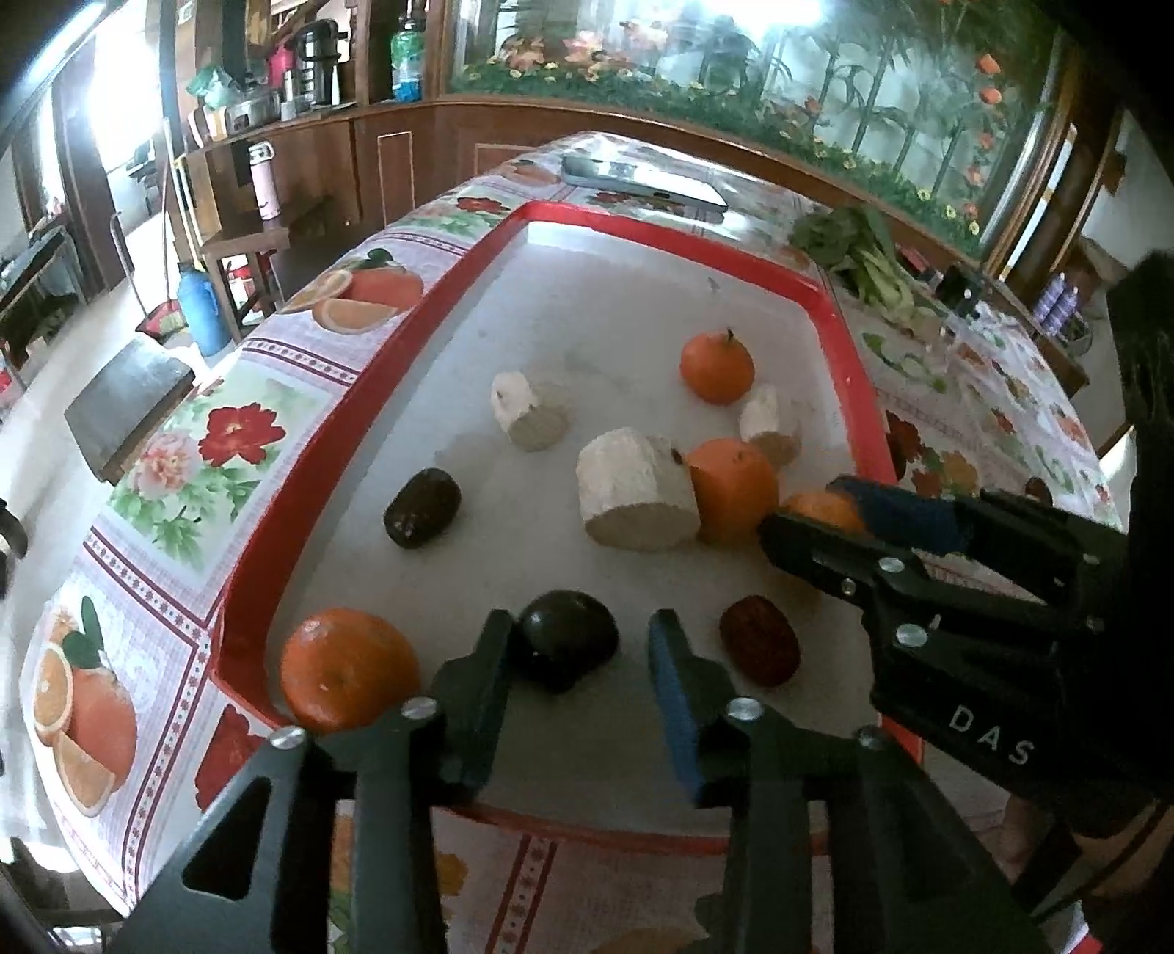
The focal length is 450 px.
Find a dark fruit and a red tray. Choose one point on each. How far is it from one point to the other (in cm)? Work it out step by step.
Dark fruit: pixel (569, 645), depth ≈ 10.8 cm
Red tray: pixel (526, 313), depth ≈ 21.1 cm
Gap across the image ≈ 13.3 cm
Depth gap = 21.1 − 10.8 = 10.3 cm
Total distance = √(gap across the image² + depth gap²) = √(13.3² + 10.3²) = 16.8 cm
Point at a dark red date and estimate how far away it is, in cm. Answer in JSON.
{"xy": [759, 638], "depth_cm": 12.1}
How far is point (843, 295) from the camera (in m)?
0.305
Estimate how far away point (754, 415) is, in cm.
16.8
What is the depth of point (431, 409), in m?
0.168
